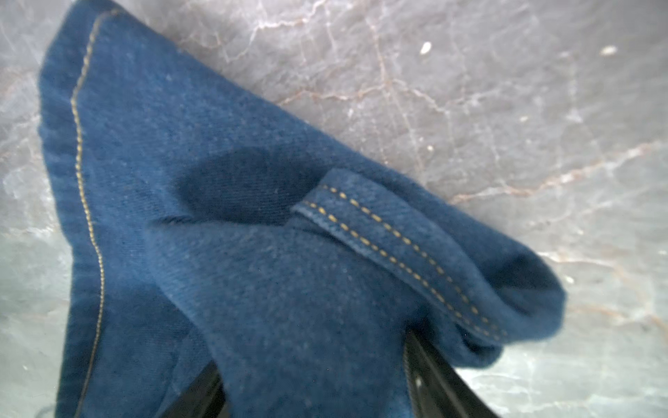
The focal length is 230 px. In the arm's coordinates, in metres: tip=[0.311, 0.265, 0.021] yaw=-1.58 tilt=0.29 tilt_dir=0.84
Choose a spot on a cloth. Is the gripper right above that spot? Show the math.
Cloth: pixel (186, 170)
Where the gripper would land: (336, 316)
Error right in the image ≈ -0.057 m
Error up in the image ≈ 0.062 m
Image right, in the arm's axes = (cos(yaw), sin(yaw)) = (cos(-1.58), sin(-1.58)) = (-0.009, -1.000)
Image up, in the arm's axes = (-sin(yaw), cos(yaw)) = (1.000, -0.009)
Move = error right · image right + error up · image up = -0.057 · (-0.009, -1.000) + 0.062 · (1.000, -0.009) = (0.063, 0.056) m
Target = tip + move = (0.311, 0.265) + (0.063, 0.056) = (0.374, 0.321) m
Distance to move = √(0.063² + 0.056²) = 0.084 m
Lined up (within 0.02 m)? 0.084 ≥ 0.02, so no
